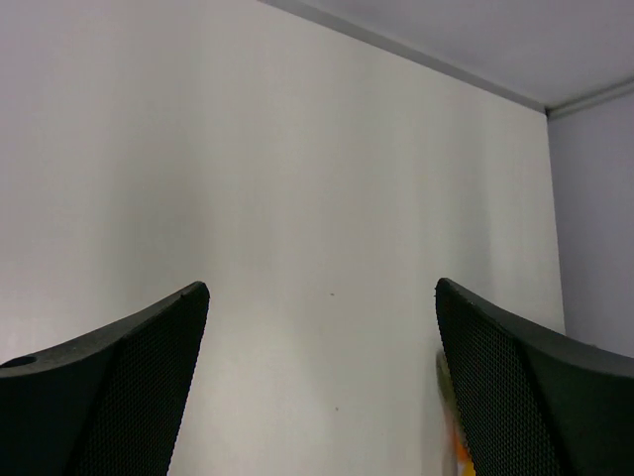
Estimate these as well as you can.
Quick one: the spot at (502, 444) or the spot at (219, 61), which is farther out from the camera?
the spot at (219, 61)
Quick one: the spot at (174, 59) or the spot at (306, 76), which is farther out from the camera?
the spot at (306, 76)
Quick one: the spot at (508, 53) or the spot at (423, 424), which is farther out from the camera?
the spot at (508, 53)
